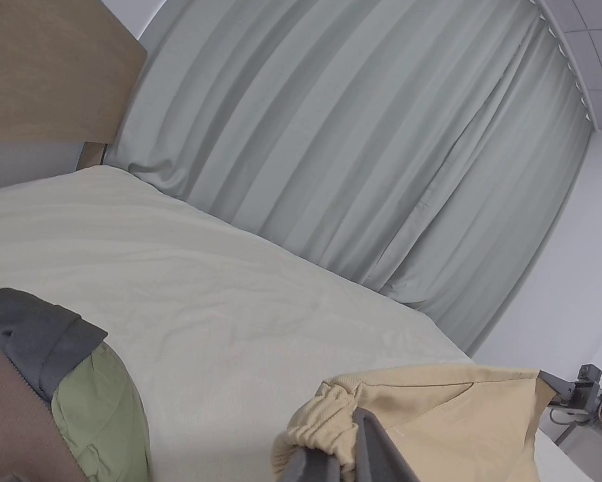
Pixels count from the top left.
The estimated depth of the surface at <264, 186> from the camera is 42 inches.
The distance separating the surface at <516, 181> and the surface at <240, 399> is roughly 76 inches.
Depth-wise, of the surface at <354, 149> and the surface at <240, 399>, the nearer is the surface at <240, 399>.
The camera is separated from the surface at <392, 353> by 24 inches.
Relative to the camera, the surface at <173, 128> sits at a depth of 35 inches.
